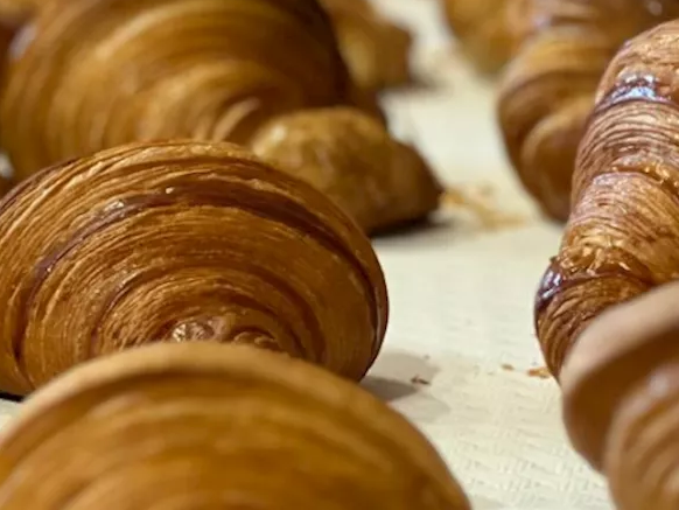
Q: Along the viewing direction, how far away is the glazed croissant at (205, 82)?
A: 99.0 centimeters
